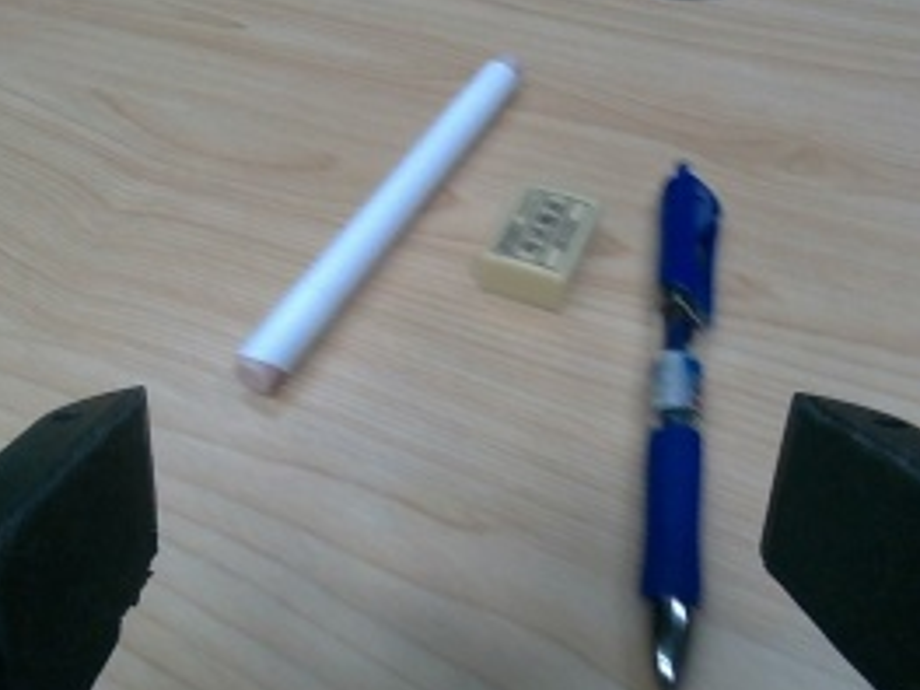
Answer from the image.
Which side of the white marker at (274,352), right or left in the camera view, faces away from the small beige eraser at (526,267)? Left.
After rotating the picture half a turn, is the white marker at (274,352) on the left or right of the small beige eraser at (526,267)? Right.
